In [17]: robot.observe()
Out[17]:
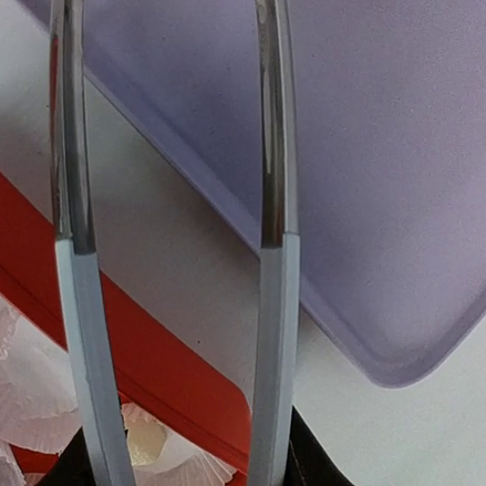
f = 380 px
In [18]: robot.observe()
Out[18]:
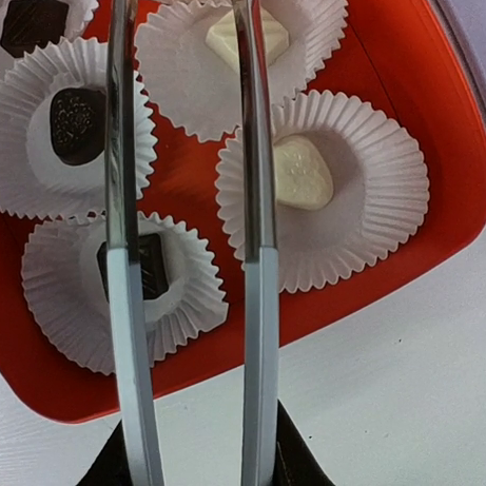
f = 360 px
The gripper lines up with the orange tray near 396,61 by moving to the right.
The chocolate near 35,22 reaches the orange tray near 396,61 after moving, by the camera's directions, 5.7 inches right, 1.0 inches down and 0.5 inches back.
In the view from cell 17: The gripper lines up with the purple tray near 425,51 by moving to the right.
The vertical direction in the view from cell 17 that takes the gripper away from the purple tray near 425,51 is down.
